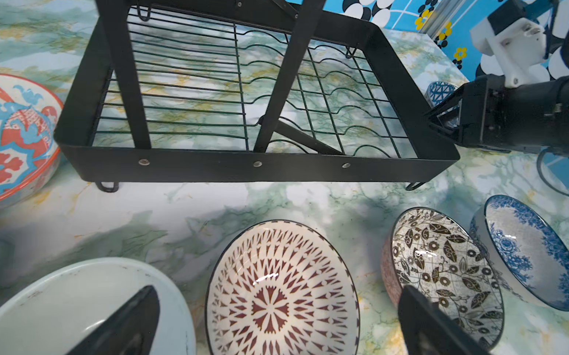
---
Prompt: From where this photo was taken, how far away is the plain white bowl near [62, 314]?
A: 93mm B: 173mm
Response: B

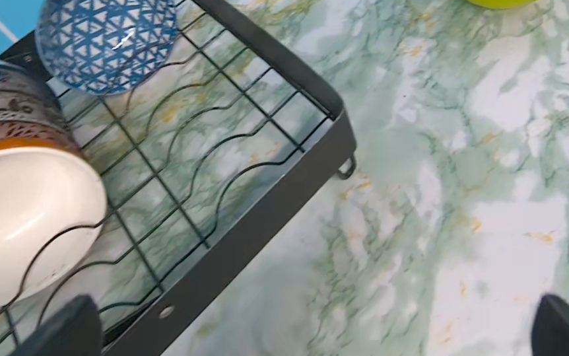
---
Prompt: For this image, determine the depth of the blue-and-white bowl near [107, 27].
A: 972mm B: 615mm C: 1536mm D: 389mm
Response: D

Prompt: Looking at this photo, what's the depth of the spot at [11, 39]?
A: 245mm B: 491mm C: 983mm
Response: B

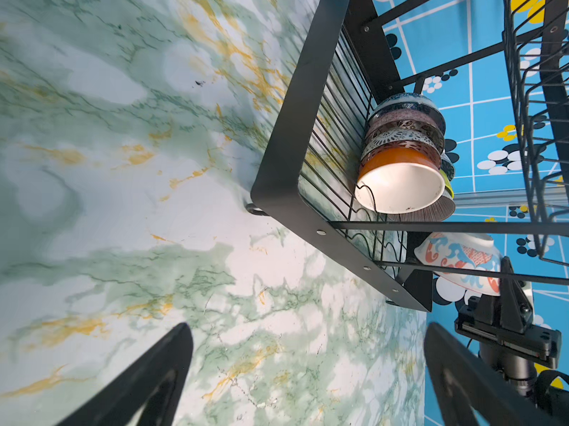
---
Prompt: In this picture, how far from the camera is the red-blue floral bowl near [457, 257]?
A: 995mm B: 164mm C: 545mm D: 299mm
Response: D

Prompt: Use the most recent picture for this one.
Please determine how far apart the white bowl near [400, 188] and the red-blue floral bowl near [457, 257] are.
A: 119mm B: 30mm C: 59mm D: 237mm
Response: A

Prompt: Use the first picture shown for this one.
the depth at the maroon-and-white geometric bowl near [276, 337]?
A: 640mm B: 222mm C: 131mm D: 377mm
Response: B

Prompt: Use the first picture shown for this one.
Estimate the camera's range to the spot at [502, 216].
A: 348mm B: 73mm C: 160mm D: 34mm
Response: A

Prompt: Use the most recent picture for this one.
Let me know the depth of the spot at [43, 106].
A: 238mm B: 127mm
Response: B

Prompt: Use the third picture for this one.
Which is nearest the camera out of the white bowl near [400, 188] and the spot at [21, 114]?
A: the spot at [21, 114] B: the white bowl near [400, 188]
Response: A

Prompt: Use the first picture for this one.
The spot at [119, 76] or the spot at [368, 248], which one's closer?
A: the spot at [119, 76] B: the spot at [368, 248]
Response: A

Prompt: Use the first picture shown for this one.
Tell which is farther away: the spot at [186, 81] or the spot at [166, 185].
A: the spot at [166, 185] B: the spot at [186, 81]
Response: B

